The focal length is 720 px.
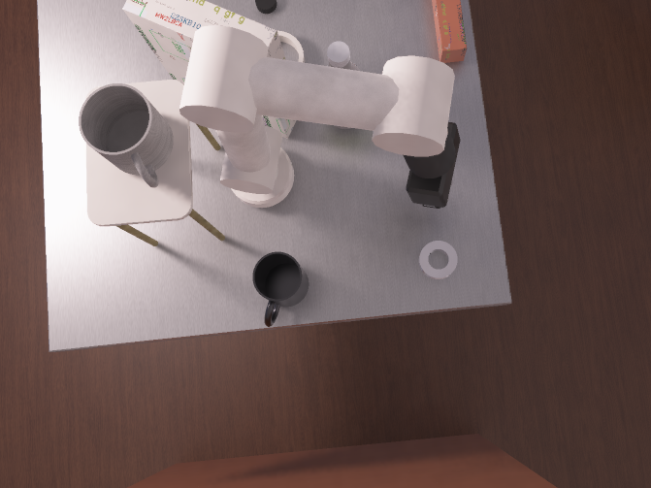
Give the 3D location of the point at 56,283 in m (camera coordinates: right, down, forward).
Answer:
(-0.435, 0.065, 1.171)

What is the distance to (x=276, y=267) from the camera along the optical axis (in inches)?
45.13

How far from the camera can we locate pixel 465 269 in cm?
112.9

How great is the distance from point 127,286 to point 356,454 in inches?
28.06

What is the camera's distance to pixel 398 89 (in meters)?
0.77

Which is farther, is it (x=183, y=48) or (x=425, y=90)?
(x=183, y=48)

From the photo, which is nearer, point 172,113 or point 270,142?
point 172,113

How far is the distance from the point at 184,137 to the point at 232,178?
0.12 metres

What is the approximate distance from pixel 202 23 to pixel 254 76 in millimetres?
215

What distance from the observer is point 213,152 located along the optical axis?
46.83 inches

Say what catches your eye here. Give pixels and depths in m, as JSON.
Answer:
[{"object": "mug", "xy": [122, 127], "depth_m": 0.942}, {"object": "cap", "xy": [266, 2], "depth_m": 1.210}]

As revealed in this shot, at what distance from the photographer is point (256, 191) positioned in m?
1.09

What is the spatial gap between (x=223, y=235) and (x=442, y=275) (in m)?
0.35

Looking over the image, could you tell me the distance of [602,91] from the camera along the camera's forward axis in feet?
6.20

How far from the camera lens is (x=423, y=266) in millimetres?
1115

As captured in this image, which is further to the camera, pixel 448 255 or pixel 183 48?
pixel 448 255

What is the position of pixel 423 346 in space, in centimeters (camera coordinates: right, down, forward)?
(24.8, 26.1, 181.4)

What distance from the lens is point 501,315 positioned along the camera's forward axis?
5.949 feet
